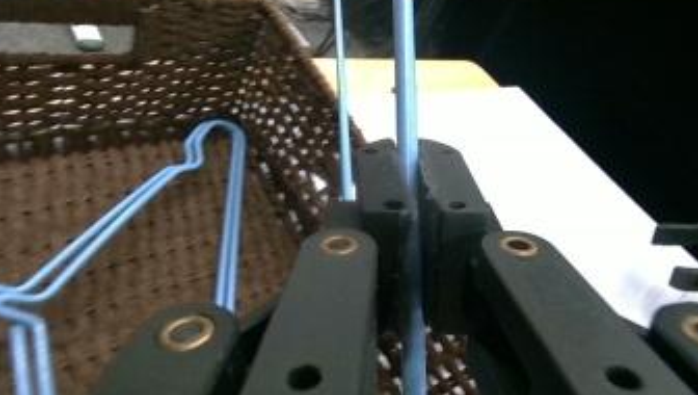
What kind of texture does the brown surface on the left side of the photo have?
A woven, wicker-like texture
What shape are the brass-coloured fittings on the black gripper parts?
Round rings
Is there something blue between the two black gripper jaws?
Yes, a thin blue rod or wire is between the jaws.
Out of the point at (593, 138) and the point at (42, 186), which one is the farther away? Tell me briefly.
The point at (593, 138) is the farther one.
